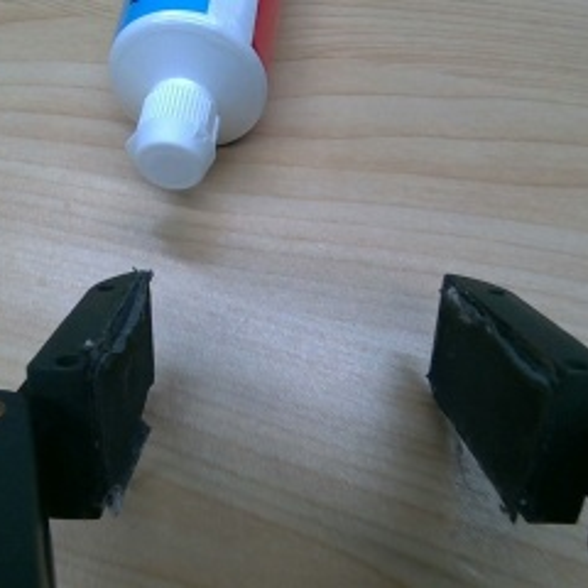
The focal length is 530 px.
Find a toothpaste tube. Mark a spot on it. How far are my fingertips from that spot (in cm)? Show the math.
Where the fingertips would meet: at (291, 324), depth ≈ 11.2 cm
Toothpaste tube: at (204, 57), depth ≈ 11.4 cm
Ahead = object depth - fingertip depth = 11.4 - 11.2 = 0.2 cm
Right of the fingertips ≈ -1.8 cm
Down from the fingertips ≈ -5.7 cm
Straight-line distance = sqrt(ahead^2 + right^2 + down^2) = sqrt(0.2^2 + (-1.8)^2 + (-5.7)^2) = 6.0 cm
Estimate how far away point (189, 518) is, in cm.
10.2
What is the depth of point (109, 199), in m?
0.136
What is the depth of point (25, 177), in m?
0.140
